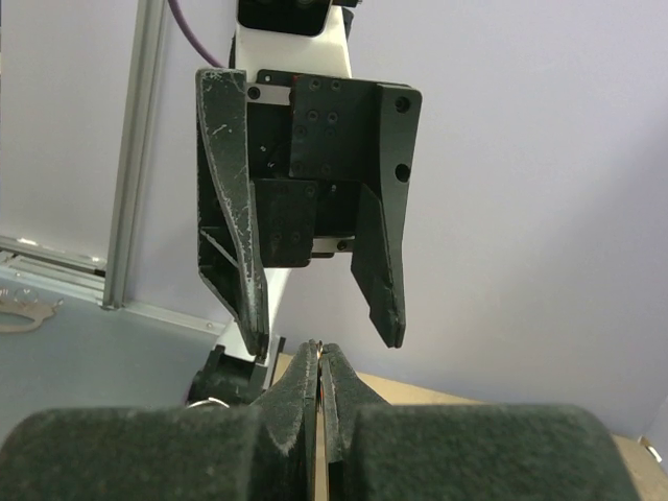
Relative to the camera, the surface at (483, 367) is deeper than the surface at (629, 56) by 180 millimeters.
Looking at the surface at (402, 196) and the surface at (245, 339), what sits nearer the lens is the surface at (245, 339).
For the surface at (474, 167) versus the surface at (641, 389), the deeper object is the surface at (641, 389).
The distance from the camera to the surface at (467, 179) is 735 millimeters.
The surface at (474, 167) lies at a distance from the surface at (483, 367) of about 378 millimeters.
